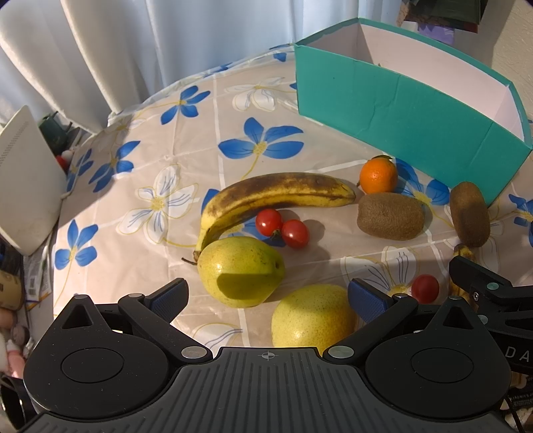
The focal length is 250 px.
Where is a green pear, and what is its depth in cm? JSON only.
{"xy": [240, 271], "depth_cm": 17.4}
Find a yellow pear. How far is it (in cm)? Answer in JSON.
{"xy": [311, 316], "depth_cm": 15.8}
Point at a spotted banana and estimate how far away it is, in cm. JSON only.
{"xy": [273, 197], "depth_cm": 23.8}
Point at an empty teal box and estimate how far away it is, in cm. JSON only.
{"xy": [400, 110], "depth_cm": 22.2}
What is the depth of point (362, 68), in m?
0.21
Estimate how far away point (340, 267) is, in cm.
22.1
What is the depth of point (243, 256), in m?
0.18
